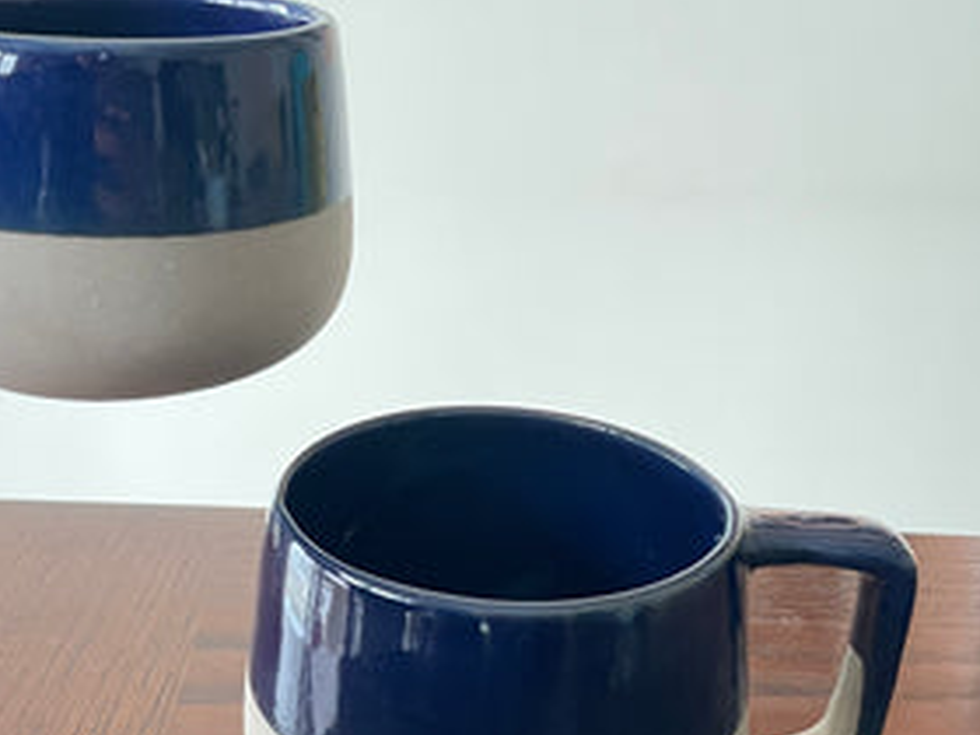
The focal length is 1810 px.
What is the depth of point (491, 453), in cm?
41.4
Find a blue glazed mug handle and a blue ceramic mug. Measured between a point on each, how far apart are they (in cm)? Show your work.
Blue glazed mug handle: at (862, 652), depth ≈ 38.1 cm
Blue ceramic mug: at (533, 670), depth ≈ 32.2 cm
Offset across the image ≈ 7.5 cm
Depth offset = 38.1 − 32.2 = 5.9 cm
Distance = √(offset across the image² + depth offset²) = √(7.5² + 5.9²) = 9.5 cm
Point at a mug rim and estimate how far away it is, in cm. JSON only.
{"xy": [512, 603], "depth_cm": 32.3}
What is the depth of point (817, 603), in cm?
49.1
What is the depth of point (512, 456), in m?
0.41
